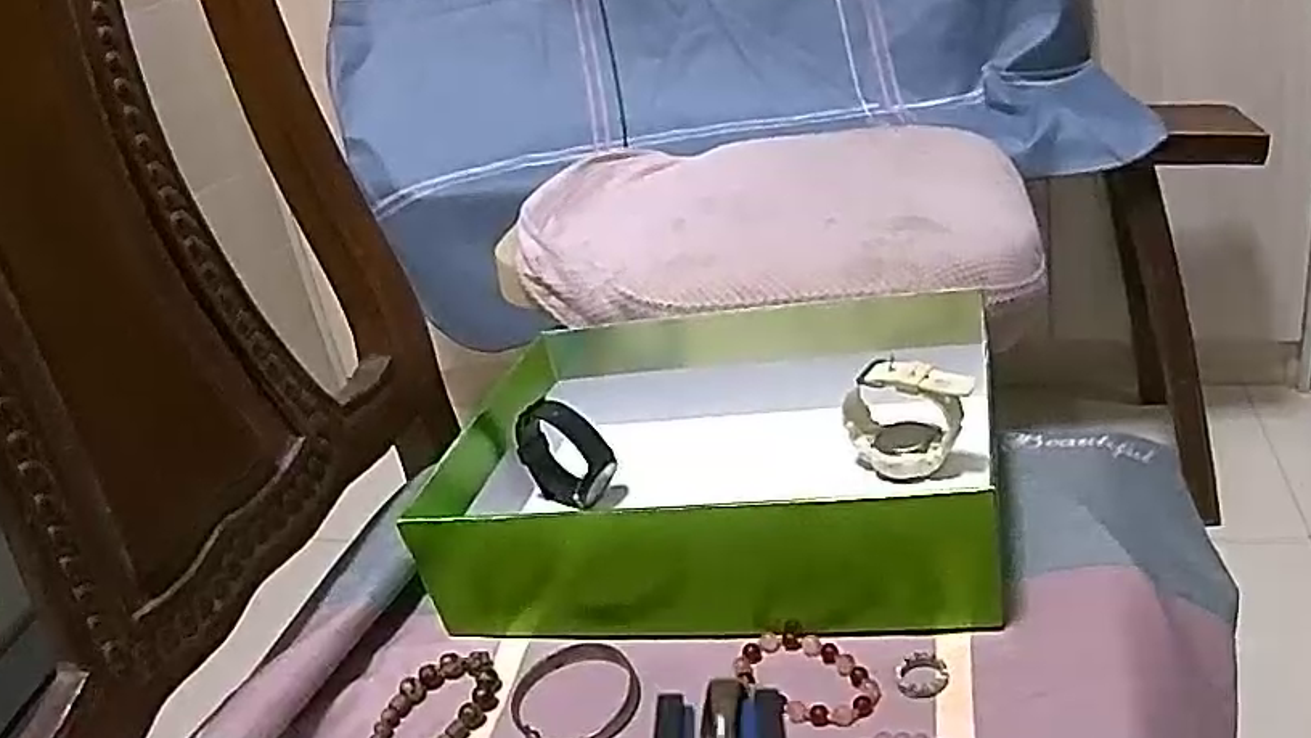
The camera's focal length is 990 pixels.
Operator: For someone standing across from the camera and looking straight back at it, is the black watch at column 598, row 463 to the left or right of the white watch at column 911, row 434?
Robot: Right.
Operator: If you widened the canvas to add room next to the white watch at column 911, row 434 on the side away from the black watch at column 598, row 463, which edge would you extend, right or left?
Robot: Right.
